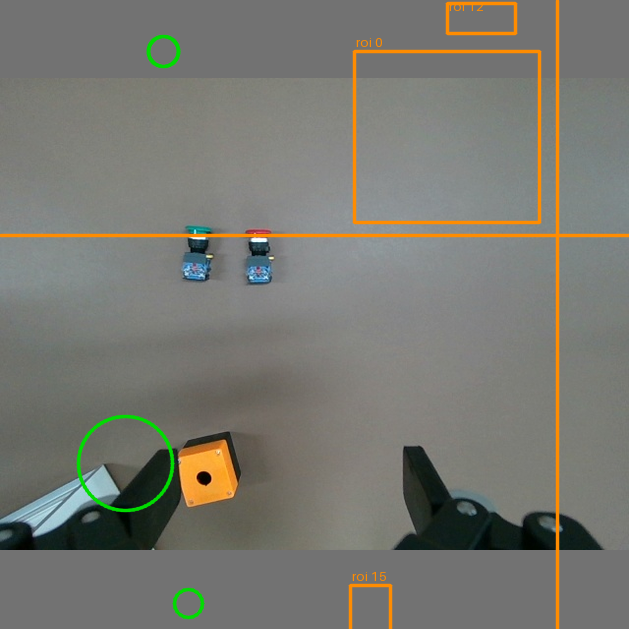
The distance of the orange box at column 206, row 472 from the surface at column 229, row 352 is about 18.0cm.
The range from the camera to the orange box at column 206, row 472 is 56.1cm.
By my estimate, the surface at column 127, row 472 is 61.5cm from the camera.
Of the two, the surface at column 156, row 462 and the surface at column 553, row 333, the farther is the surface at column 553, row 333.
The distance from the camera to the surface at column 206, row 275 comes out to 56.6cm.
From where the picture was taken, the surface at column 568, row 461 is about 63.0cm away.
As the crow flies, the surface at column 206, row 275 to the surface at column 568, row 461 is 66.2cm.
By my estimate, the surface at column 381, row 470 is 62.6cm from the camera.
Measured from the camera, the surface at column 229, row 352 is 59.9cm away.
